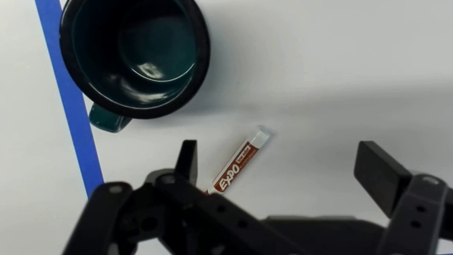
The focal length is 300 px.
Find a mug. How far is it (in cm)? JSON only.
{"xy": [136, 41], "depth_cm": 27.7}
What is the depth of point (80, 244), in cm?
8.3
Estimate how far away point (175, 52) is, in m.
0.28
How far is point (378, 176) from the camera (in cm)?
13.7
